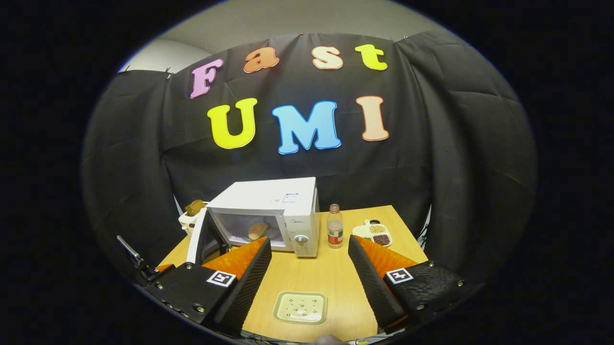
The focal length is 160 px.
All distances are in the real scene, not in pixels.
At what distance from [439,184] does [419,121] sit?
448 millimetres

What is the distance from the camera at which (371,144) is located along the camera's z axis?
79.3 centimetres

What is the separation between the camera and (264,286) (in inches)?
14.29

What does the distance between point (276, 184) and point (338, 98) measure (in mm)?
614

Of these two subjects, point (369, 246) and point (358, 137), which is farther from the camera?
point (358, 137)

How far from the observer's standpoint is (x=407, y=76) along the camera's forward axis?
2.082ft

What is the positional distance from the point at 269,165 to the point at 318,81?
0.62 metres

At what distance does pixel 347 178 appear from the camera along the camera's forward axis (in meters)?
0.85

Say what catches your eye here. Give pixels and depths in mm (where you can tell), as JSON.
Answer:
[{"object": "white microwave oven", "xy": [280, 211], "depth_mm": 454}, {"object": "bottle", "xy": [335, 232], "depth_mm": 510}, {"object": "pale square tray", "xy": [301, 306]}, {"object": "wooden desk", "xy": [326, 275], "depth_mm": 407}]

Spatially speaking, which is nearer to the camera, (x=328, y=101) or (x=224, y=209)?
(x=224, y=209)

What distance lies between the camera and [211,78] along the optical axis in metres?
0.67

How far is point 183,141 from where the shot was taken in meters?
0.74

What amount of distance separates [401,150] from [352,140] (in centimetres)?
31.5

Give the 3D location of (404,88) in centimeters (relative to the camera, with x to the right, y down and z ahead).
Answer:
(60.4, -62.1, 67.5)

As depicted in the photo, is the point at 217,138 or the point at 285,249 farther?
the point at 217,138

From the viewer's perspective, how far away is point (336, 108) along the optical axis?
75.9cm

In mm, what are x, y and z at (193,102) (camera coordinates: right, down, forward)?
(-769, -560, 696)

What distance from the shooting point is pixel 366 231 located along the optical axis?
1.927 ft
